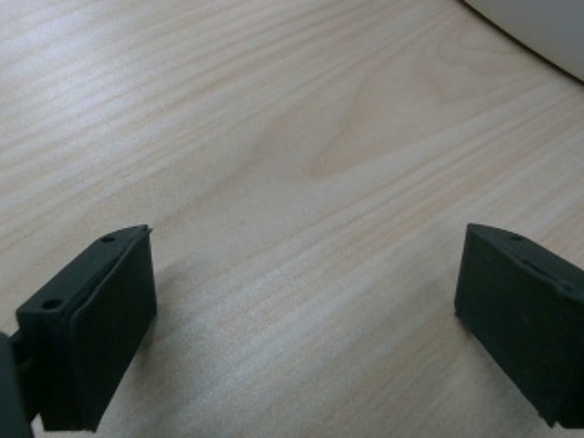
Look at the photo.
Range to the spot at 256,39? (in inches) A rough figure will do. about 6 in
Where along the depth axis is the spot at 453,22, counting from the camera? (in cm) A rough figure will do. about 17 cm
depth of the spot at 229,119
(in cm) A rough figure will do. about 14 cm
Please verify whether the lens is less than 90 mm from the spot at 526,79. nope
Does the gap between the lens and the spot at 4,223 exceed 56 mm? yep
